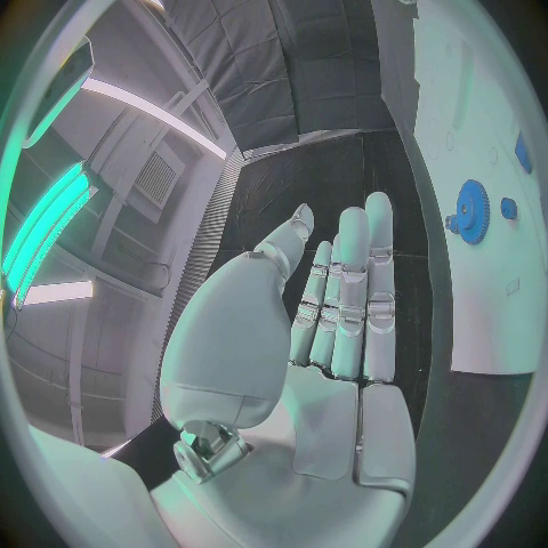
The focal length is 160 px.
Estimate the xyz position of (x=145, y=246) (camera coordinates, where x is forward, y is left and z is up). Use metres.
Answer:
(1.366, 1.468, 0.272)

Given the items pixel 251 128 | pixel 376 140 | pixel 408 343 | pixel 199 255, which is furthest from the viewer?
pixel 199 255

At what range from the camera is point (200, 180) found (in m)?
1.719

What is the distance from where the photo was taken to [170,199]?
153.8 cm

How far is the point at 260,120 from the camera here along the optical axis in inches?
36.99

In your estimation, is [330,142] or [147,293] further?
[147,293]

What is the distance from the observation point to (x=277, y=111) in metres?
0.863

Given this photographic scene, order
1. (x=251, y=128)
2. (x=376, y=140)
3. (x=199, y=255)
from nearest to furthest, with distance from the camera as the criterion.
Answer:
(x=376, y=140) → (x=251, y=128) → (x=199, y=255)

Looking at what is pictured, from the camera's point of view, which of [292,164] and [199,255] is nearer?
[292,164]

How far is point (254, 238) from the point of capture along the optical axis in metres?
1.000

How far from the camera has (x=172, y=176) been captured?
147.8 centimetres

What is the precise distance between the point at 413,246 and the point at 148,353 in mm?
2234

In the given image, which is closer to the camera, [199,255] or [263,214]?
[263,214]

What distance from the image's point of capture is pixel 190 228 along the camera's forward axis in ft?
4.984

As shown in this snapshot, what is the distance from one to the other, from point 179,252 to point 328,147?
5.248 ft

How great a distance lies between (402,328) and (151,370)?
79.93 inches

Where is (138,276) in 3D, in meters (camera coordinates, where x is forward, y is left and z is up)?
(1.326, 1.530, -0.006)

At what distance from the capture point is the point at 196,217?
1.499 meters

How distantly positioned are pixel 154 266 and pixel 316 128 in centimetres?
192.2

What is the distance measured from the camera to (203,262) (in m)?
1.206

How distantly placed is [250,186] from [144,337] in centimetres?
160.9

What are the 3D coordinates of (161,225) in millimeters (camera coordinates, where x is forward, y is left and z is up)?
(1504, 1356, 481)

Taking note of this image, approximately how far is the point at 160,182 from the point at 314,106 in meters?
1.679
